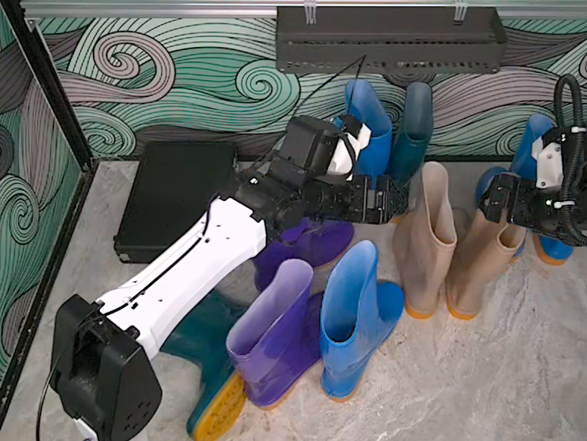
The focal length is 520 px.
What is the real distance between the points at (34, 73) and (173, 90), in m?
0.274
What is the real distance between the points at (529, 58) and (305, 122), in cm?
67.6
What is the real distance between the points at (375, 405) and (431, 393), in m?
0.098
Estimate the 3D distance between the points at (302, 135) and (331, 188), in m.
0.105
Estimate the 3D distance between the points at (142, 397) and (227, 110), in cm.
80.0
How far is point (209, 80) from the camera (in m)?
1.121
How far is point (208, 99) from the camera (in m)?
1.167
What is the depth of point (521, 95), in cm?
115.8
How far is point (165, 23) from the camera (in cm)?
102.1
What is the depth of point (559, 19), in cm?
101.2
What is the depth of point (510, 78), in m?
1.109
